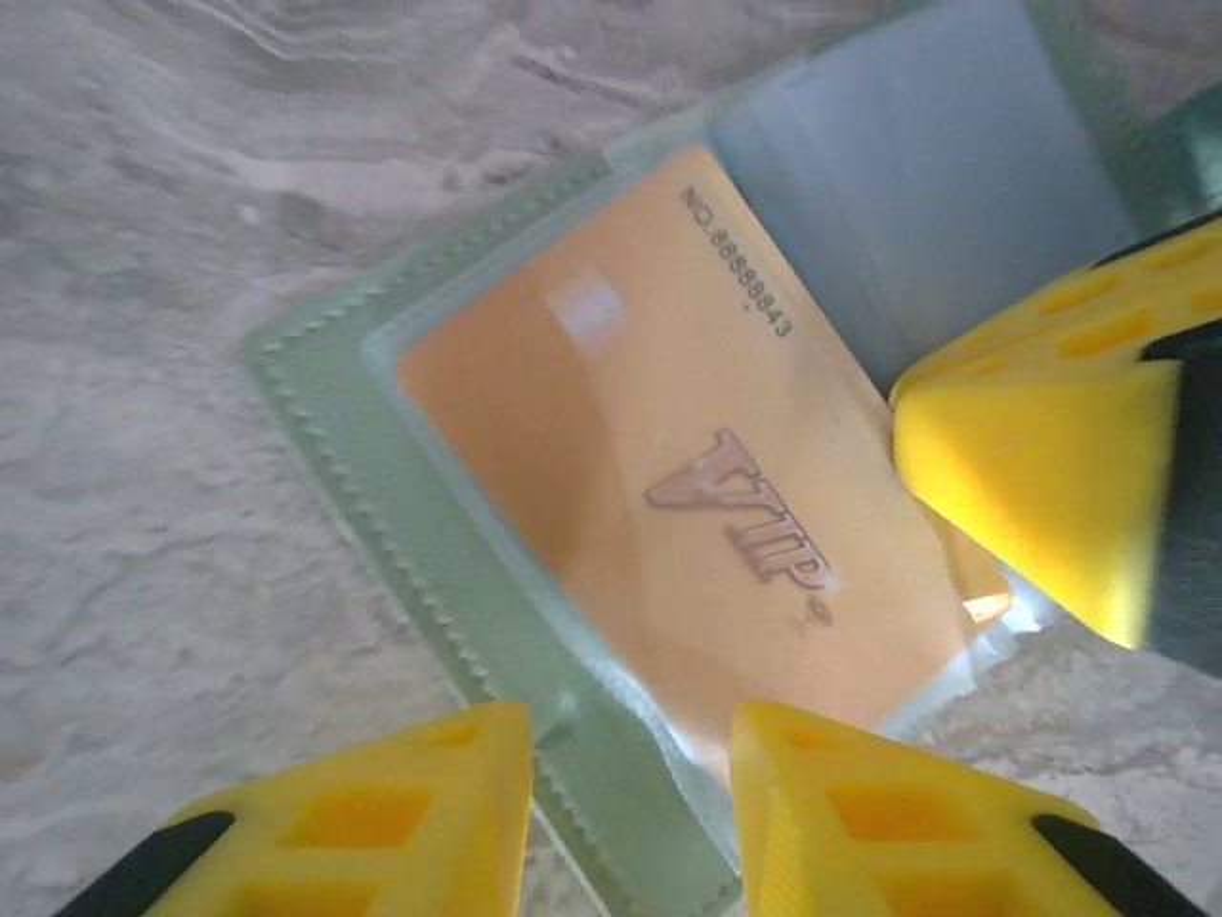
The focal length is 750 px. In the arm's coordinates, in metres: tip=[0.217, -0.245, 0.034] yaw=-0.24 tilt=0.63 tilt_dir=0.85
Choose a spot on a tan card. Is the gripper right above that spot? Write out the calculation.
Tan card: at (631, 438)
Spot straight below the gripper: (591, 709)
Gap right in the image ≈ 0.003 m
Gap up in the image ≈ 0.039 m
Image right, in the arm's axes = (cos(yaw), sin(yaw)) = (cos(-0.24), sin(-0.24)) = (0.971, -0.238)
Image up, in the arm's axes = (-sin(yaw), cos(yaw)) = (0.238, 0.971)
Move = gap right × image right + gap up × image up = 0.003 × (0.971, -0.238) + 0.039 × (0.238, 0.971) = (0.012, 0.037) m
Goal = tip + move = (0.217, -0.245) + (0.012, 0.037) = (0.229, -0.208) m
Length of the move = √(0.012² + 0.037²) = 0.039 m
Lined up (within 0.02 m)? 0.039 ≥ 0.02, so no
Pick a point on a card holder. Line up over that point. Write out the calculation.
Card holder: at (344, 404)
Spot straight below the gripper: (591, 709)
Gap right in the image ≈ -0.036 m
Gap up in the image ≈ 0.044 m
Image right, in the arm's axes = (cos(yaw), sin(yaw)) = (cos(-0.24), sin(-0.24)) = (0.971, -0.238)
Image up, in the arm's axes = (-sin(yaw), cos(yaw)) = (0.238, 0.971)
Move = gap right × image right + gap up × image up = -0.036 × (0.971, -0.238) + 0.044 × (0.238, 0.971) = (-0.024, 0.051) m
Goal = tip + move = (0.217, -0.245) + (-0.024, 0.051) = (0.193, -0.194) m
Length of the move = √((-0.024)² + 0.051²) = 0.056 m
Lined up before the move (within 0.02 m)? 0.056 ≥ 0.02, so no
